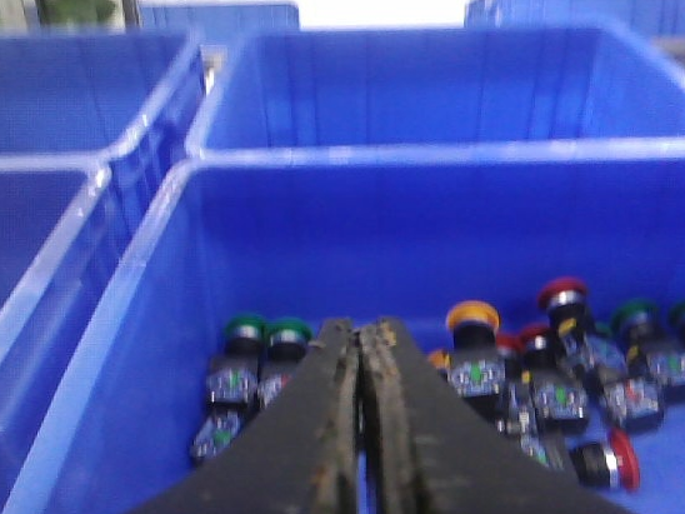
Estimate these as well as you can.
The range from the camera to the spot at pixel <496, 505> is 2.5 inches.
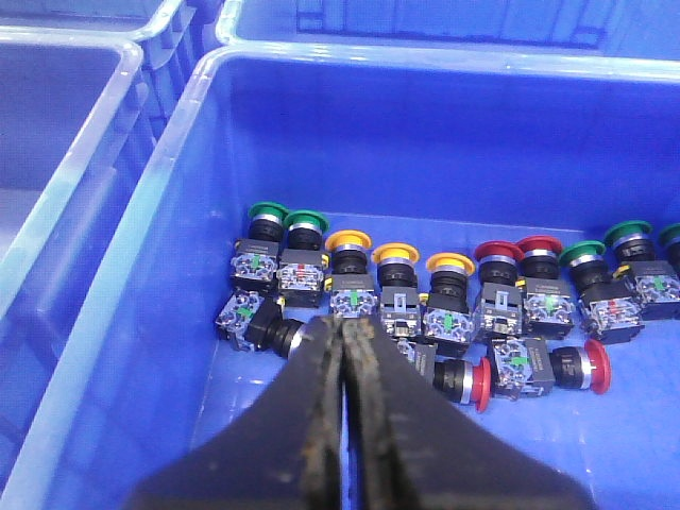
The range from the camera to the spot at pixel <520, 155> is 16.1 inches.
